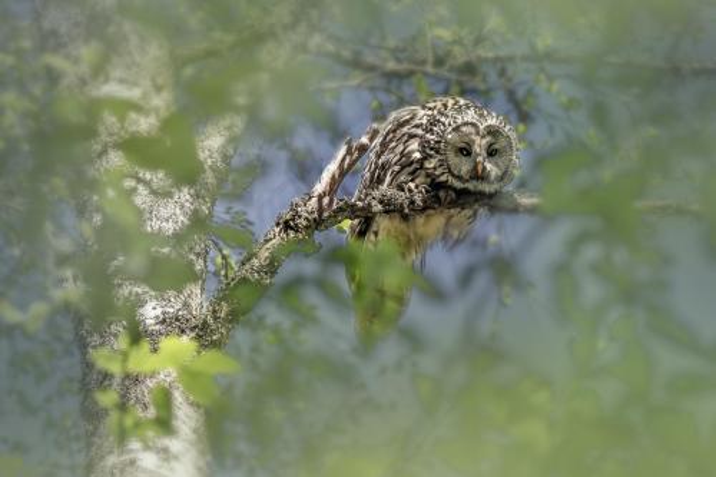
Quick one: depth of the owl seen at [437, 168]? Give it in feet. Format: JSON
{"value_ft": 8.1}
What's the distance from my viewpoint to the surface at [428, 394]? Give it in feet. Format: JSON
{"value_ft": 5.0}
Find the distance between the surface at [556, 171] and the camera. Give it in feet. Format: JSON
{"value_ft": 4.1}
Is the surface at [461, 149] nearer to the point the photo was taken from than the surface at [334, 209]? Format: JSON
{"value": false}
How far is it from the surface at [334, 209] over to the owl seen at [437, 168]? Give it in feet. Format: JSON
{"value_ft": 2.5}
